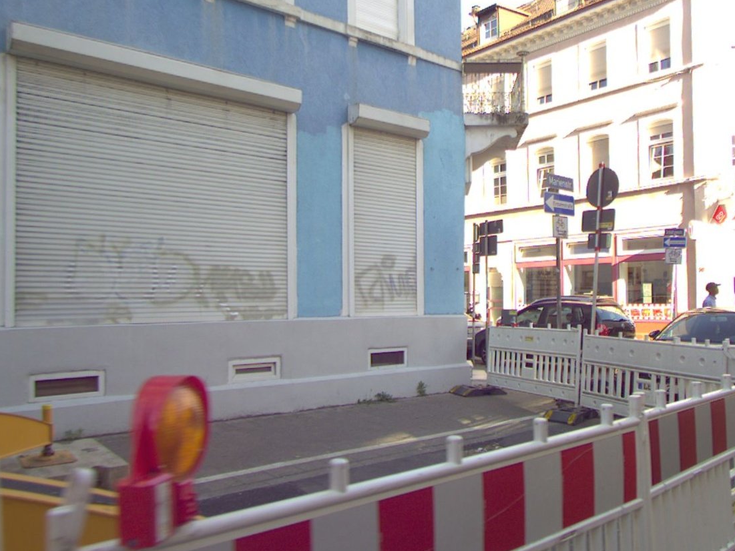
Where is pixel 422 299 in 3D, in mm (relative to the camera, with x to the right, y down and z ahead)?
(838, 363, 10083)

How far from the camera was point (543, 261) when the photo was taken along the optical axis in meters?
25.5

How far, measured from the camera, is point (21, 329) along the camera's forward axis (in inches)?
262

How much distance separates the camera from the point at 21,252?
670 centimetres

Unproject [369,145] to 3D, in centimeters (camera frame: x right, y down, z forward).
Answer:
(3, -179, 953)

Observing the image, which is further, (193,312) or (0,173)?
(193,312)

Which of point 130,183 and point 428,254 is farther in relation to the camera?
point 428,254

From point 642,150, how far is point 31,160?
20375 mm

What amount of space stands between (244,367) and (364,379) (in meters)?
1.82

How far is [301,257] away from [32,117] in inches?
137

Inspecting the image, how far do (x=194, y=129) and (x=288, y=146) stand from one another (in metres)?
1.28

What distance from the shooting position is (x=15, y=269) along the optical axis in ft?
21.8

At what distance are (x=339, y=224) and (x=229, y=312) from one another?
80.4 inches

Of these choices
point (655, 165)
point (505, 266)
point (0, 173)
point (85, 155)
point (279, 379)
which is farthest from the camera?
point (505, 266)

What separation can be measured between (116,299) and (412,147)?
192 inches

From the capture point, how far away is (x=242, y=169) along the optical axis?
8267 millimetres

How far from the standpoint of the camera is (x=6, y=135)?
262 inches

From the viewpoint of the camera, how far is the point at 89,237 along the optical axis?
712 centimetres

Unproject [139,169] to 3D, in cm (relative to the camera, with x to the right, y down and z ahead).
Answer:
(-253, -114, 747)

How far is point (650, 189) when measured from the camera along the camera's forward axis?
72.8ft

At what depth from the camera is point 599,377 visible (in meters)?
8.36

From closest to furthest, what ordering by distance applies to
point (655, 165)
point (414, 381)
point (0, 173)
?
point (0, 173), point (414, 381), point (655, 165)
